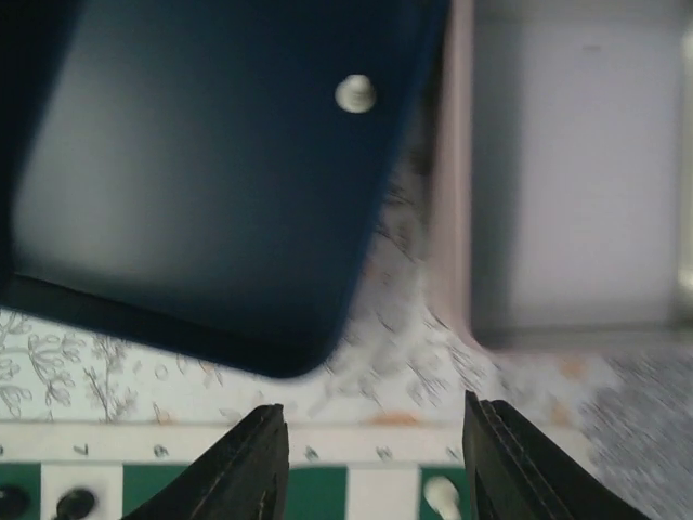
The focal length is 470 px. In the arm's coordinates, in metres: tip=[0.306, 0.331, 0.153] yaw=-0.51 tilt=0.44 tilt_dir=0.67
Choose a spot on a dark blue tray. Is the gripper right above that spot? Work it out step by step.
Dark blue tray: at (153, 173)
Where the gripper would land: (347, 338)
Gap right in the picture ≈ -0.087 m
Gap up in the picture ≈ 0.074 m
Picture right, in the arm's axes = (cos(yaw), sin(yaw)) = (cos(-0.51), sin(-0.51)) = (0.873, -0.488)
Picture up, in the arm's axes = (-sin(yaw), cos(yaw)) = (0.488, 0.873)
Move = gap right × picture right + gap up × picture up = -0.087 × (0.873, -0.488) + 0.074 × (0.488, 0.873) = (-0.040, 0.107) m
Goal = tip + move = (0.306, 0.331) + (-0.040, 0.107) = (0.266, 0.438) m
Length of the move = √((-0.040)² + 0.107²) = 0.114 m
Lined up (within 0.02 m)? 0.114 ≥ 0.02, so no
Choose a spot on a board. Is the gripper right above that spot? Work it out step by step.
Board: at (363, 466)
Where the gripper would land: (347, 338)
Gap right in the picture ≈ 0.010 m
Gap up in the picture ≈ -0.075 m
Picture right, in the arm's axes = (cos(yaw), sin(yaw)) = (cos(-0.51), sin(-0.51)) = (0.873, -0.488)
Picture up, in the arm's axes = (-sin(yaw), cos(yaw)) = (0.488, 0.873)
Move = gap right × picture right + gap up × picture up = 0.010 × (0.873, -0.488) + (-0.075) × (0.488, 0.873) = (-0.028, -0.070) m
Goal = tip + move = (0.306, 0.331) + (-0.028, -0.070) = (0.278, 0.261) m
Length of the move = √((-0.028)² + (-0.070)²) = 0.075 m
Lined up (within 0.02 m)? 0.075 ≥ 0.02, so no
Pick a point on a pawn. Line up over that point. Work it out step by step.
Pawn: at (79, 498)
Where the gripper would land: (347, 338)
Gap right in the picture ≈ -0.127 m
Gap up in the picture ≈ -0.080 m
Picture right, in the arm's axes = (cos(yaw), sin(yaw)) = (cos(-0.51), sin(-0.51)) = (0.873, -0.488)
Picture up, in the arm's axes = (-sin(yaw), cos(yaw)) = (0.488, 0.873)
Move = gap right × picture right + gap up × picture up = -0.127 × (0.873, -0.488) + (-0.080) × (0.488, 0.873) = (-0.150, -0.008) m
Goal = tip + move = (0.306, 0.331) + (-0.150, -0.008) = (0.156, 0.323) m
Length of the move = √((-0.150)² + (-0.008)²) = 0.150 m
Lined up already (within 0.02 m)? 0.150 ≥ 0.02, so no
